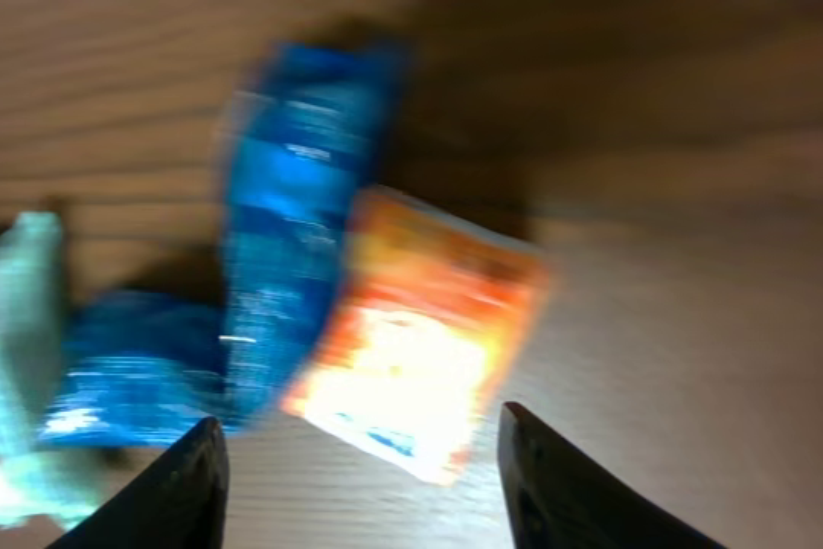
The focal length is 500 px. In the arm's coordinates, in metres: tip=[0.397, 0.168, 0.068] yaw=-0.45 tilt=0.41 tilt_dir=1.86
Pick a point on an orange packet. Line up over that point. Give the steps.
Orange packet: at (422, 337)
Where the gripper would land: (393, 379)
Gap right in the picture ≈ 0.007 m
Gap up in the picture ≈ 0.012 m
Picture right, in the arm's axes = (cos(yaw), sin(yaw)) = (cos(-0.45), sin(-0.45)) = (0.900, -0.435)
Picture up, in the arm's axes = (-sin(yaw), cos(yaw)) = (0.435, 0.900)
Move = gap right * picture right + gap up * picture up = 0.007 * (0.900, -0.435) + 0.012 * (0.435, 0.900) = (0.012, 0.008) m
Goal = tip + move = (0.397, 0.168) + (0.012, 0.008) = (0.409, 0.176) m
Distance to move = sqrt(0.012^2 + 0.008^2) = 0.014 m
Lined up before the move (within 0.02 m)? 0.014 < 0.02, so yes
